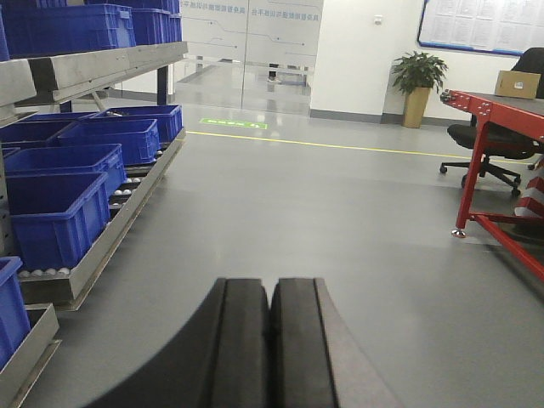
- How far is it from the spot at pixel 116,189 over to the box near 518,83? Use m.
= 2.39
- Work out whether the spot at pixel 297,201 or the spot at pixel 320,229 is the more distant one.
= spot at pixel 297,201
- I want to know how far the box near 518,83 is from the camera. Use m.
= 2.56
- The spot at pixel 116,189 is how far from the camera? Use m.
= 1.77
